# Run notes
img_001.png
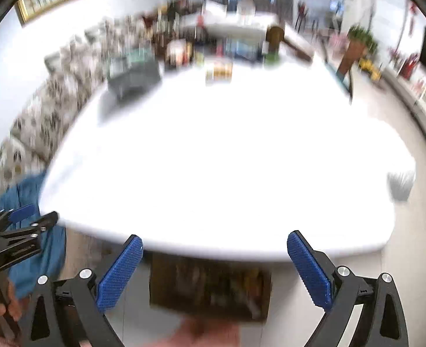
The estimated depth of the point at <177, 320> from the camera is 0.676 m.
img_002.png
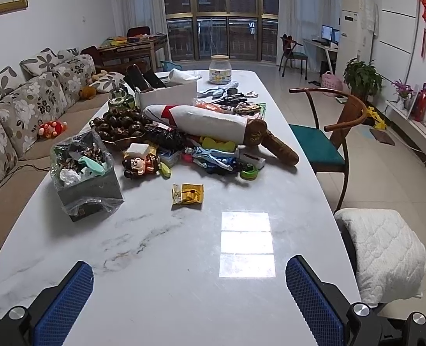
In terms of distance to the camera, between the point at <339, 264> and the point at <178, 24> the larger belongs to the point at <178, 24>.
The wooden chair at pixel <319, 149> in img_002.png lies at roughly 1.229 m from the camera.
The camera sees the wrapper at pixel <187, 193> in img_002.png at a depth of 0.517 m.
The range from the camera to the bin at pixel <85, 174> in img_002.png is 0.459 m.
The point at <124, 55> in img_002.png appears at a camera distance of 2.840 m.
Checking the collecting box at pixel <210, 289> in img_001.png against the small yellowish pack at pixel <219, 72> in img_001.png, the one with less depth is the small yellowish pack.
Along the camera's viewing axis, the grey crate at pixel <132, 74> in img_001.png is 0.358 m out.
